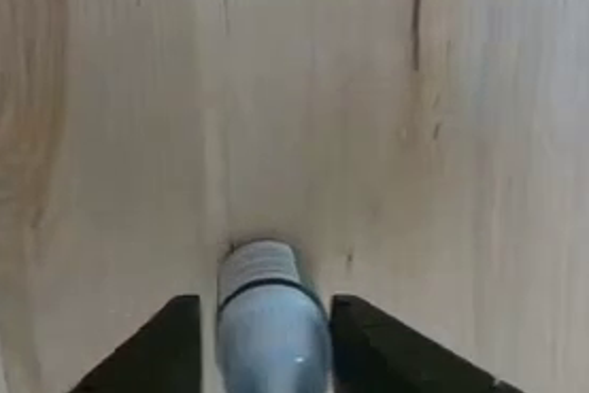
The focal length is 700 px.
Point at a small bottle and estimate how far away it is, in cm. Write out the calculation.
Position in the image: (271, 315)
Edges: (217, 339), (328, 339)
Size in pixels = 328 - 217 = 111 px
Physical size ≈ 1.7 cm
Depth = focal length * physical size / size in pixels = 700 * 1.7 / 111 = 10.7 cm
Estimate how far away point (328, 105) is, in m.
0.123
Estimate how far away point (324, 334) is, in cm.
10.6
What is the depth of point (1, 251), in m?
0.132
